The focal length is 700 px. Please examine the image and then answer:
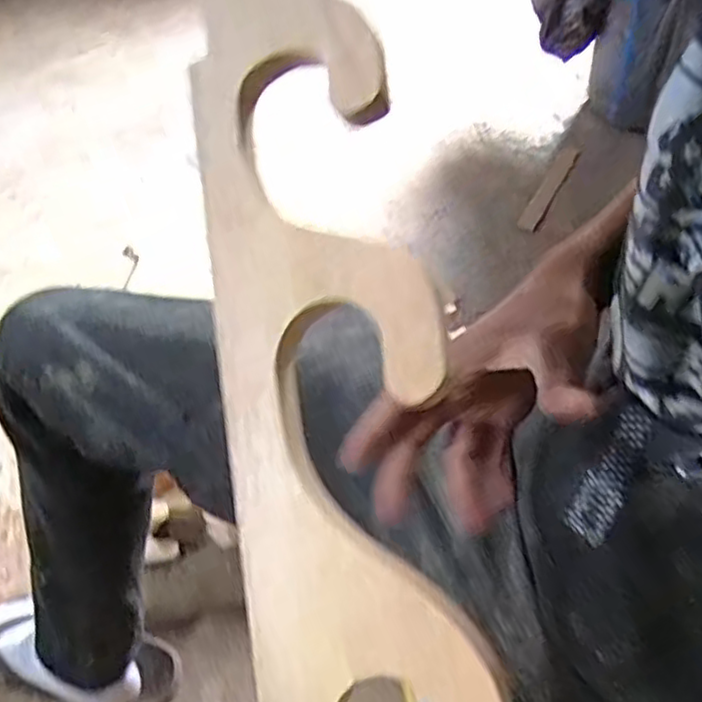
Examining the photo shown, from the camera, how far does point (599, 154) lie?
136.7 cm

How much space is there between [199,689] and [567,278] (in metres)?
0.652

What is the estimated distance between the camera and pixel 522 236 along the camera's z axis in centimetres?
126.8

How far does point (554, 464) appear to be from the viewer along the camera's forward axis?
391mm

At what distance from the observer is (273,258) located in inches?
9.58

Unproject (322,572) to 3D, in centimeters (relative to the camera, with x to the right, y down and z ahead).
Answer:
(-0.9, 7.0, 22.1)

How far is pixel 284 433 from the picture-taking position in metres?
0.235

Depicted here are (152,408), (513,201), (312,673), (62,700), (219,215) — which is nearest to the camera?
(312,673)

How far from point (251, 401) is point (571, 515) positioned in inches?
7.25

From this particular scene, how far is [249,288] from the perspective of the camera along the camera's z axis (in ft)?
0.797

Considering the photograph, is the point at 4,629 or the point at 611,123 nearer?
the point at 4,629

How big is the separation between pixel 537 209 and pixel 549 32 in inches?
16.64

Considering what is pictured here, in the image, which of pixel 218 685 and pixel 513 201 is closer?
pixel 218 685

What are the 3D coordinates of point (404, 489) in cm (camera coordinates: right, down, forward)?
(2.7, 7.0, 35.5)

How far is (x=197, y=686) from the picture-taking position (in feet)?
2.567

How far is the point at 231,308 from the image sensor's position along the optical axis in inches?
9.69

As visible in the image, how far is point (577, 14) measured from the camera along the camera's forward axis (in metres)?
1.395

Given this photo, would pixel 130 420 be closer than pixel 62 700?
Yes

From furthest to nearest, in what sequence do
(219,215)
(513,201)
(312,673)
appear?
(513,201) → (219,215) → (312,673)

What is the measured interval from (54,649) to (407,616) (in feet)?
1.896

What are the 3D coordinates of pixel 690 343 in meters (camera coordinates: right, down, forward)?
(0.144, -0.003, 0.298)

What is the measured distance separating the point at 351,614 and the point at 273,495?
46 mm

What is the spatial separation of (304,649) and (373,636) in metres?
0.024
